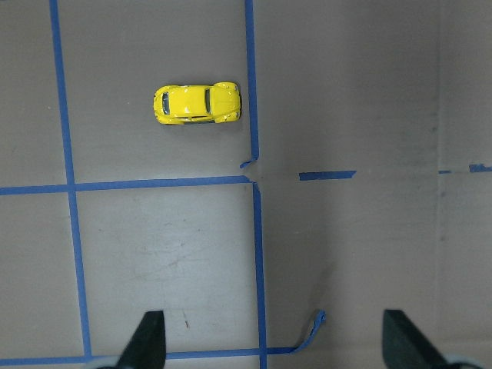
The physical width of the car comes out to 4.4 centimeters.
